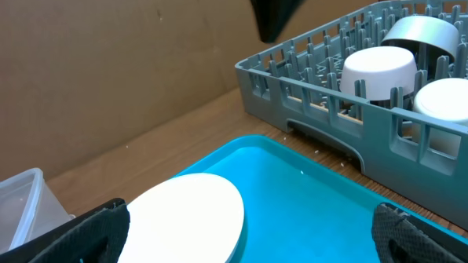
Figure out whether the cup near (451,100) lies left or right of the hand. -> right
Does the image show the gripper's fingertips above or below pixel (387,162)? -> below
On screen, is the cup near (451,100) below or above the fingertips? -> above
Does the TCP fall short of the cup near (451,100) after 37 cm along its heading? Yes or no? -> no
